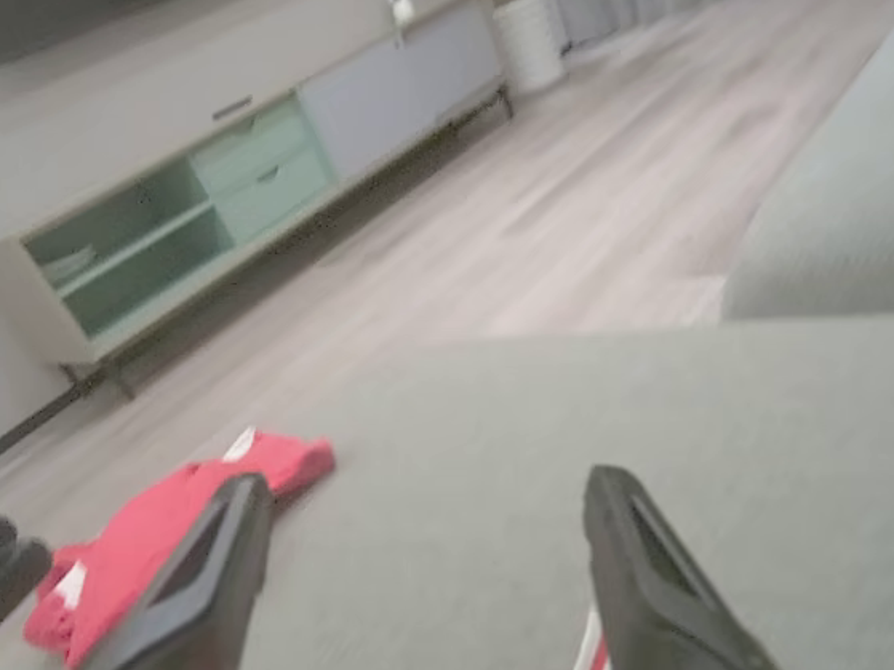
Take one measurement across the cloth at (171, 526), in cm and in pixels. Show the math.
Physical size ≈ 19.1 cm
Edge pixels: (26, 638), (288, 438)
Apparent size = √((288 - 26)² + (638 - 438)²) = 330 px
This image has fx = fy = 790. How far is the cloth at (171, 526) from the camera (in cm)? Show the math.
Depth = focal length · physical size / apparent size = 790 · 19.1 / 330 = 45.7 cm
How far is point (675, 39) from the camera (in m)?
3.121
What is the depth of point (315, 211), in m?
2.516
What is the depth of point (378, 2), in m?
3.072
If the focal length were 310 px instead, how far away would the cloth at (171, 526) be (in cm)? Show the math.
Depth = focal length · physical size / apparent size = 310 · 19.1 / 330 = 17.9 cm
